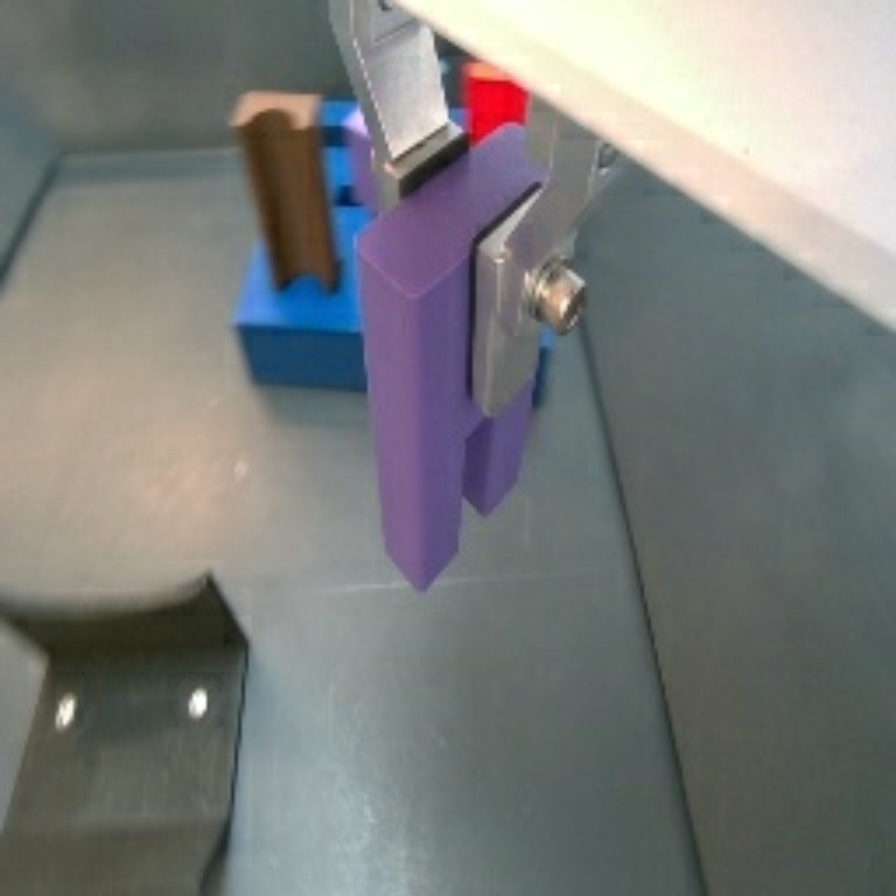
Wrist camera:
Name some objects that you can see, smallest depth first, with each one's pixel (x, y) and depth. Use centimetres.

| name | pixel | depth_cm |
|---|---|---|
| dark metal bracket | [124, 785] | 29.7 |
| brown block | [281, 138] | 34.3 |
| blue block | [295, 334] | 39.6 |
| red block | [491, 99] | 45.9 |
| blue block | [334, 113] | 51.6 |

